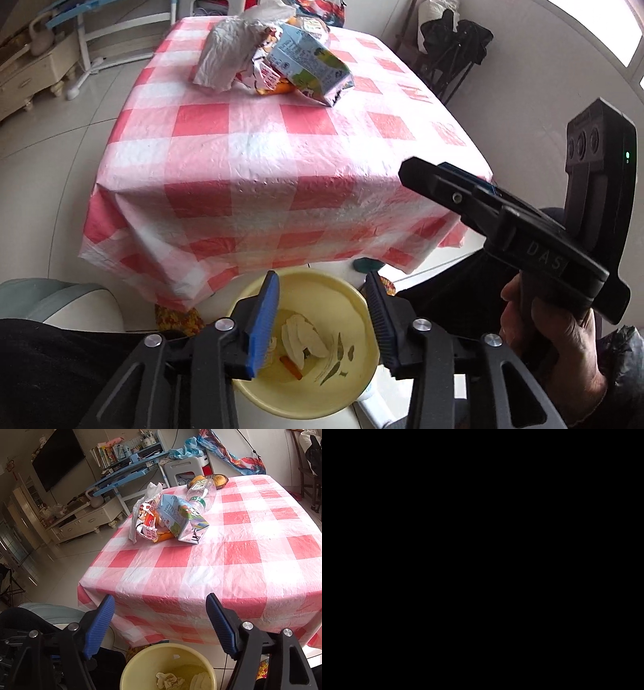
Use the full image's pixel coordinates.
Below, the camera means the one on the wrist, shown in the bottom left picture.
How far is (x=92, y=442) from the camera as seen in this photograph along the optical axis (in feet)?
4.104

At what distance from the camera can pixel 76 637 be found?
6.4cm

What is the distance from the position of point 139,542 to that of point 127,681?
1.113ft

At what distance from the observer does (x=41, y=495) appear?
2.027 meters

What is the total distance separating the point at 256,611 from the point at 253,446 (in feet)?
4.380

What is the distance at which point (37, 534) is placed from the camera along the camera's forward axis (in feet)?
9.999

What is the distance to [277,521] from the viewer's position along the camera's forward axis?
21.1 cm

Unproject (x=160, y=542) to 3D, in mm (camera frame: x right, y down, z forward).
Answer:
(0, -33, 298)

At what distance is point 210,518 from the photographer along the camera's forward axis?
29.9cm

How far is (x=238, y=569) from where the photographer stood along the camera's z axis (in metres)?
0.180

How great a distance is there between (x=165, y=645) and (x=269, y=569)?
265 millimetres

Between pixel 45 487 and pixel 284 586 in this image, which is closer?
pixel 284 586

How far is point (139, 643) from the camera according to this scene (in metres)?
0.390

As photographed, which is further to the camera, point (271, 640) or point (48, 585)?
point (48, 585)

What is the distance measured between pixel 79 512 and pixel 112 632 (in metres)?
1.673

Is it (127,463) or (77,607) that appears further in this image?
(127,463)

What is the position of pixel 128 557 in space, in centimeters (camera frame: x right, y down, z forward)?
(-6.6, -0.4, 29.9)
